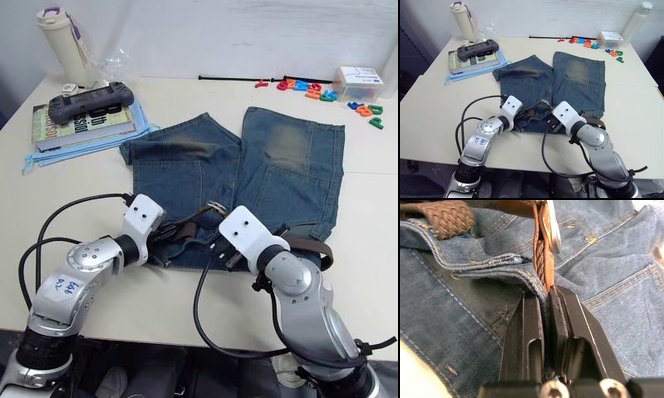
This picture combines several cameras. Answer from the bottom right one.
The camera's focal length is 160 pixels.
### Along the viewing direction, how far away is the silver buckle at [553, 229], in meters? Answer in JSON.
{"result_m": 0.097}

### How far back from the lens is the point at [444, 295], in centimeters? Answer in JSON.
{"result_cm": 11.4}

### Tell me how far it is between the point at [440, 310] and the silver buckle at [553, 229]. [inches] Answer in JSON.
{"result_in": 3.6}

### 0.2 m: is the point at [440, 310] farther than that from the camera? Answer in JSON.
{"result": false}

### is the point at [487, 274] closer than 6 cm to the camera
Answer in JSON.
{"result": false}

